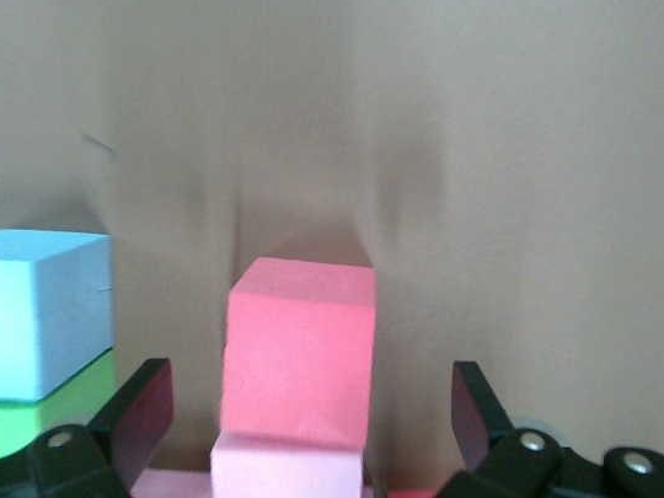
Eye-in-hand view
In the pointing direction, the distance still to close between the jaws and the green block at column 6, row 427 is 1 in.
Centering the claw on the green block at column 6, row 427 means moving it 5 in to the left and 1 in down.
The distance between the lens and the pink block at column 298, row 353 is 7 in.
